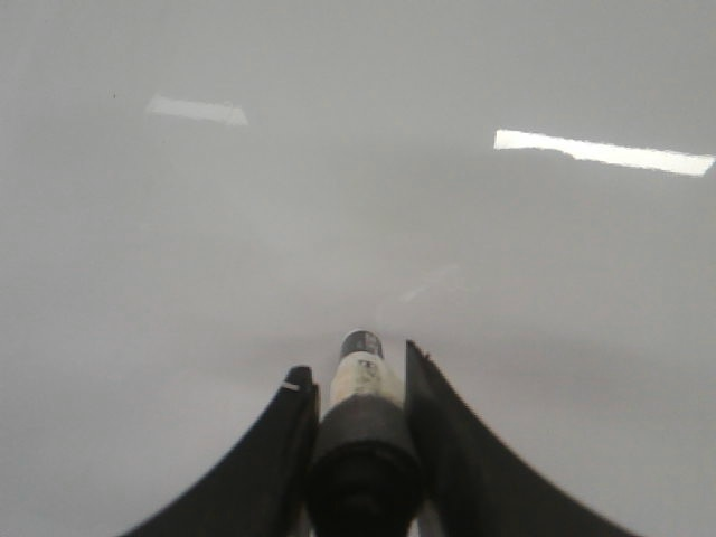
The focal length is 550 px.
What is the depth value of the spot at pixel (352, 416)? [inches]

about 3.6 in

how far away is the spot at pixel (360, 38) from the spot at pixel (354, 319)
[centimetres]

about 10.8 cm

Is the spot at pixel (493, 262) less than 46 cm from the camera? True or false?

true

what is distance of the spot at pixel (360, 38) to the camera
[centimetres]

about 20.7 cm

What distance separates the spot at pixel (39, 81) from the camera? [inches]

about 9.7 in

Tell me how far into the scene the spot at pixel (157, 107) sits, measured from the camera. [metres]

about 0.233 m

